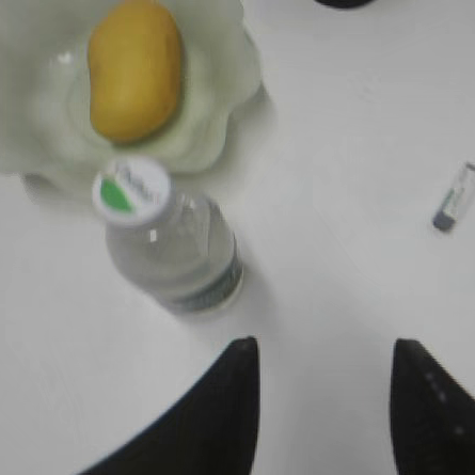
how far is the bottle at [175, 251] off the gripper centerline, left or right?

left: 0.068 m

